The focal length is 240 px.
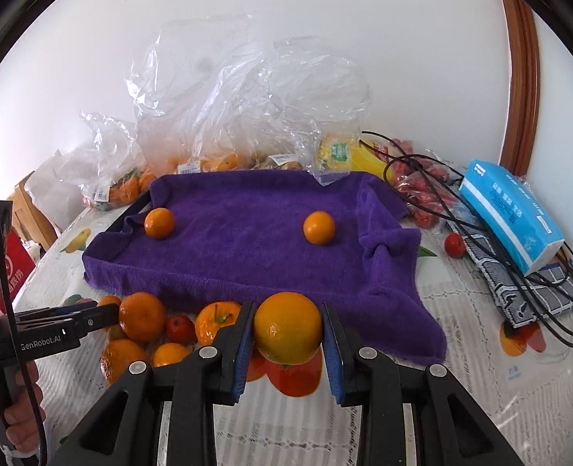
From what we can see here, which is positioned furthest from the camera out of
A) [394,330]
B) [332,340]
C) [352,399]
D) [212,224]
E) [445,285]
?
[212,224]

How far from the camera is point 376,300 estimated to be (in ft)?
0.473

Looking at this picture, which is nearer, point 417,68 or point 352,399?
point 352,399

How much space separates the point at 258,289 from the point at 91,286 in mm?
234

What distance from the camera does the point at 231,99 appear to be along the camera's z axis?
26.8cm

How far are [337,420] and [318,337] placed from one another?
0.078 m

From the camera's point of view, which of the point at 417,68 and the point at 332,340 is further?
the point at 417,68

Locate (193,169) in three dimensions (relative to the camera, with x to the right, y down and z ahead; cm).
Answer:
(-15.1, -10.5, 35.8)

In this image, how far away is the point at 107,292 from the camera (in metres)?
0.211

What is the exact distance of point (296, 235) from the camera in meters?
0.258

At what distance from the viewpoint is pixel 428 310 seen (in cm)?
17.1

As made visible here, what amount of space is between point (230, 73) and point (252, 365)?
0.300m

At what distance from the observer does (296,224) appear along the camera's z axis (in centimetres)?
27.4

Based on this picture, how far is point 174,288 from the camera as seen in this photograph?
0.571 ft

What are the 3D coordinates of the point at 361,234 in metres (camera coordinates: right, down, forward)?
(0.077, 0.001, 0.234)

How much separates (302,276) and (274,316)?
11.6cm

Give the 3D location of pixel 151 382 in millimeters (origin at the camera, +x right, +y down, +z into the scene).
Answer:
(-45, 49, 58)

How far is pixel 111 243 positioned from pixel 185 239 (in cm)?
10.8

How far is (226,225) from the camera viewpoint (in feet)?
0.932

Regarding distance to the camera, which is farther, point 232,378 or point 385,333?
point 385,333

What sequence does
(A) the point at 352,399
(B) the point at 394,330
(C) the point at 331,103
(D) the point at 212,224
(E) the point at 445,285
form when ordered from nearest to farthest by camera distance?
(A) the point at 352,399 < (B) the point at 394,330 < (E) the point at 445,285 < (C) the point at 331,103 < (D) the point at 212,224

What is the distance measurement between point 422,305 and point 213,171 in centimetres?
32.4

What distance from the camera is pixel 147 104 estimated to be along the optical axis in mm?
173
